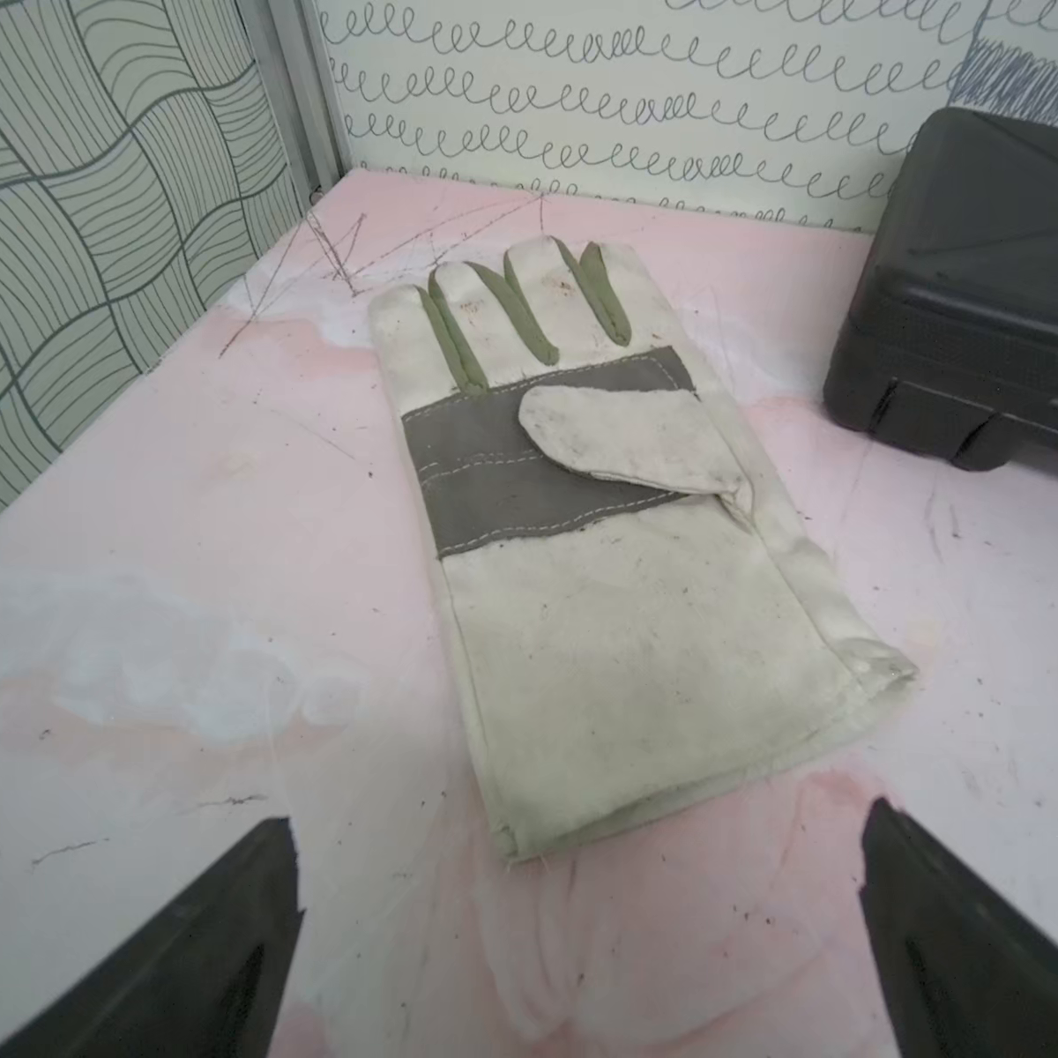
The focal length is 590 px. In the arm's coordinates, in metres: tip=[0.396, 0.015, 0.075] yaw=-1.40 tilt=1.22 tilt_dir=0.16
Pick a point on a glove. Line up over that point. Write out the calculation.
Glove: pixel (668, 655)
Going straight down, the gripper lands at: (578, 930)
Error right in the image ≈ 0.026 m
Error up in the image ≈ 0.063 m
Image right, in the arm's axes = (cos(yaw), sin(yaw)) = (cos(-1.40), sin(-1.40)) = (0.170, -0.985)
Image up, in the arm's axes = (-sin(yaw), cos(yaw)) = (0.985, 0.170)
Move = error right × image right + error up × image up = 0.026 × (0.170, -0.985) + 0.063 × (0.985, 0.170) = (0.066, -0.015) m
Goal = tip + move = (0.396, 0.015) + (0.066, -0.015) = (0.462, 0.000) m
Length of the move = √(0.066² + (-0.015)²) = 0.068 m
Lined up before the move (within 0.02 m)? 0.068 ≥ 0.02, so no
